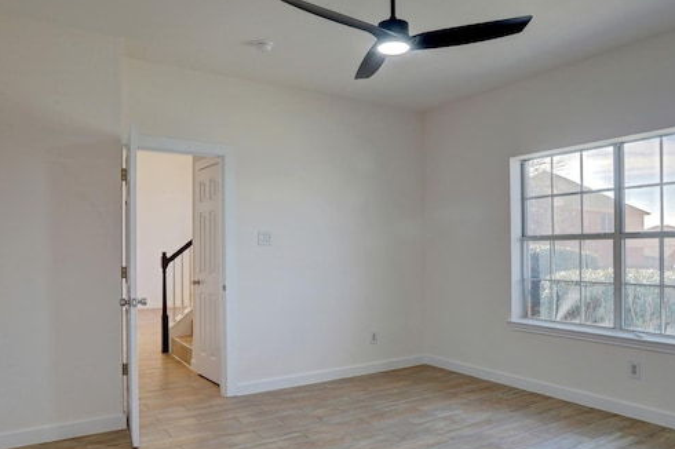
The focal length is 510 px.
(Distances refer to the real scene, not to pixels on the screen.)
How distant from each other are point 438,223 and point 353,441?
2.77 m

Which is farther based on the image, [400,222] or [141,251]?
[141,251]

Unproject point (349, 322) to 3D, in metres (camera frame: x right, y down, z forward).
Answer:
(0.12, 0.99, 5.04)

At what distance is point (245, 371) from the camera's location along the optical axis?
4425 millimetres

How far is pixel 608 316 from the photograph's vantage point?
395cm

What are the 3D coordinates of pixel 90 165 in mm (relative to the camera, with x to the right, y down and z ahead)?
(-1731, -405, 3617)

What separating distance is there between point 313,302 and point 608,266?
258cm

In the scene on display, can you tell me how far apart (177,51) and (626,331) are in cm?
404

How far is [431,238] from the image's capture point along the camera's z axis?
5507 millimetres

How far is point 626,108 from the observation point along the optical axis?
12.4 ft

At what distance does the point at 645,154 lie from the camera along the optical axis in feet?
12.4

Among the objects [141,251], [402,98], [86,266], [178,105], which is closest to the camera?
[86,266]

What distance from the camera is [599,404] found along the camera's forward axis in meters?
3.82

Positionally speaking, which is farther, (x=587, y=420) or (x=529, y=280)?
(x=529, y=280)

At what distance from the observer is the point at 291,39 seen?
3.71 metres

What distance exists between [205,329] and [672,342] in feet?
13.0

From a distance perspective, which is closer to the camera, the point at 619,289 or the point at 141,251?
the point at 619,289

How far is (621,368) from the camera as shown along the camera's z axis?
3701 mm

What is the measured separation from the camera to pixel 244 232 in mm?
4497

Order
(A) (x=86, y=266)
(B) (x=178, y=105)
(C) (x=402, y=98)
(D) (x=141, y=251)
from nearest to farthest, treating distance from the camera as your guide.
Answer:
(A) (x=86, y=266) < (B) (x=178, y=105) < (C) (x=402, y=98) < (D) (x=141, y=251)

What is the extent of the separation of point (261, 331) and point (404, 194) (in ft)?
7.05

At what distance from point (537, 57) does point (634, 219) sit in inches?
57.8

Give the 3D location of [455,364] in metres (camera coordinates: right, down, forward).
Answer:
(1.22, 1.45, 5.14)
